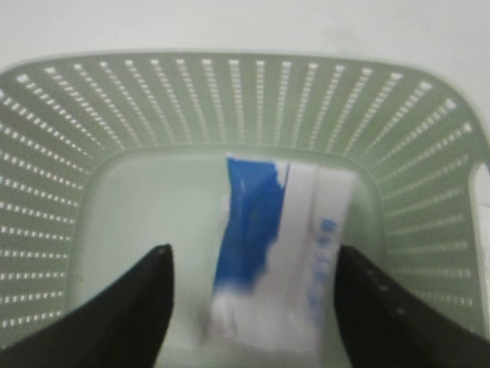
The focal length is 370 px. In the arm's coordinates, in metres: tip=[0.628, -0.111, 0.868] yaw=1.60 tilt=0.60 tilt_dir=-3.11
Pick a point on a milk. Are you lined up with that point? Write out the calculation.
Milk: pixel (283, 245)
Where the gripper would land if lowered straight down: (250, 272)
Gap right in the picture ~ 0.019 m
Gap up in the picture ~ 0.015 m
Picture right, in the arm's axes = (cos(yaw), sin(yaw)) = (cos(1.60), sin(1.60)) = (-0.029, 1.000)
Picture up, in the arm's axes = (-sin(yaw), cos(yaw)) = (-1.000, -0.029)
Move = gap right * picture right + gap up * picture up = 0.019 * (-0.029, 1.000) + 0.015 * (-1.000, -0.029) = (-0.016, 0.019) m
Target = tip + move = (0.628, -0.111) + (-0.016, 0.019) = (0.612, -0.092) m
Length of the move = sqrt((-0.016)**2 + 0.019**2) = 0.025 m
Lined up (within 0.02 m)? 0.025 >= 0.02, so no
